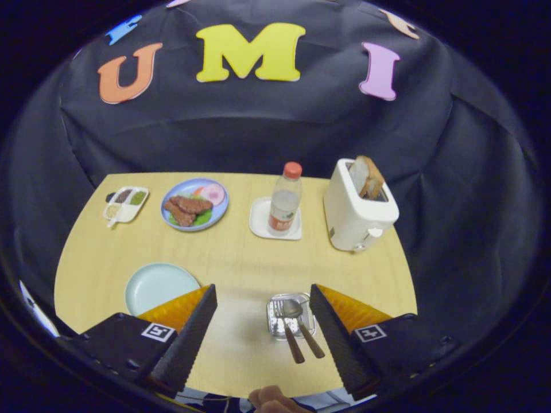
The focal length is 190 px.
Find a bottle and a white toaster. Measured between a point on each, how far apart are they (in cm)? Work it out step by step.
Bottle: at (287, 188), depth: about 33.4 cm
White toaster: at (359, 217), depth: about 32.8 cm
Offset across the image: about 15.4 cm
Depth offset = 33.4 - 32.8 = 0.6 cm
Total distance = sqrt(offset across the image^2 + depth offset^2) = sqrt(15.4^2 + 0.6^2) = 15.4 cm
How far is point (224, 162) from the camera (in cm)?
71.0
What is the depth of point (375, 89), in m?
0.418
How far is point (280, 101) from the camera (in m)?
0.511
